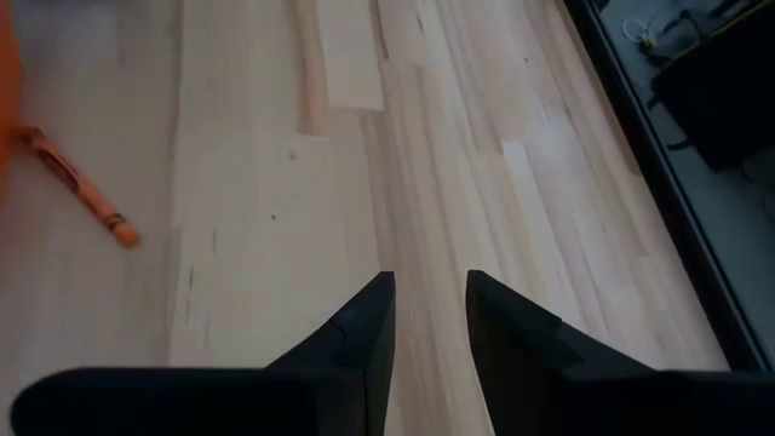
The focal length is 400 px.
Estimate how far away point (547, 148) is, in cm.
33.7
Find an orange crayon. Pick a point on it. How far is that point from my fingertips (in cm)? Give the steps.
Where the fingertips would meet: at (430, 286), depth ≈ 10.9 cm
Orange crayon: at (78, 184), depth ≈ 19.1 cm
Ahead = object depth − fingertip depth = 19.1 − 10.9 = 8.2 cm
Right of the fingertips ≈ -16.4 cm
Down from the fingertips ≈ -3.5 cm
Distance = √(ahead² + right² + down²) = √(8.2² + (-16.4)² + (-3.5)²) = 18.7 cm
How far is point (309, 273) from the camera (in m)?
0.219
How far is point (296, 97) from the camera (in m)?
0.266
